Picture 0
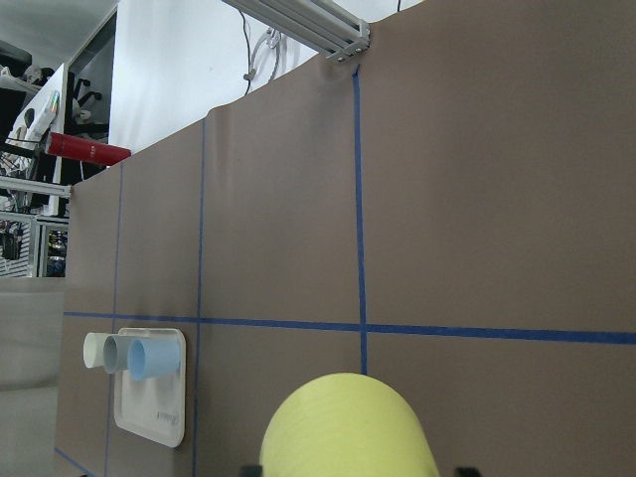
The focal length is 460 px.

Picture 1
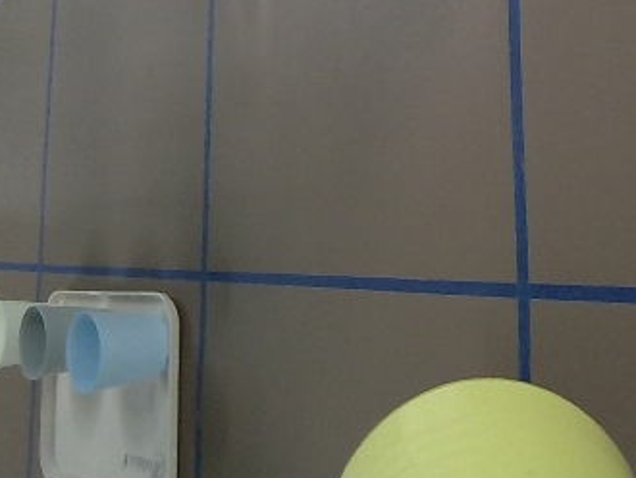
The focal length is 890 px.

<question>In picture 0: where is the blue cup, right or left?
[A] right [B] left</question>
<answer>B</answer>
